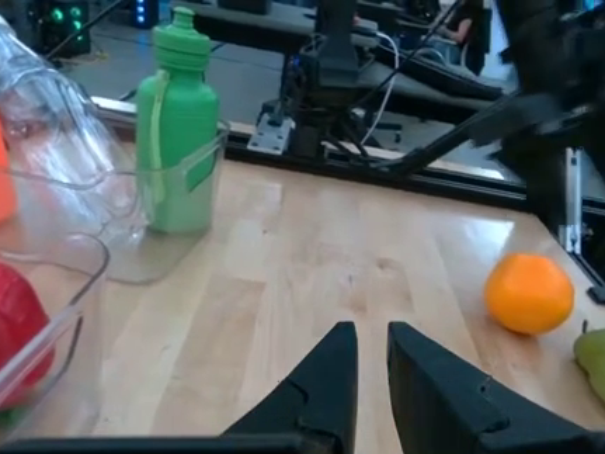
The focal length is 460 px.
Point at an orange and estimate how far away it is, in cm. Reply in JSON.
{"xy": [528, 290], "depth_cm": 38.5}
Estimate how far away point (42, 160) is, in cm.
39.4
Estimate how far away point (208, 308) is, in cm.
37.4
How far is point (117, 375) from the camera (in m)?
0.300
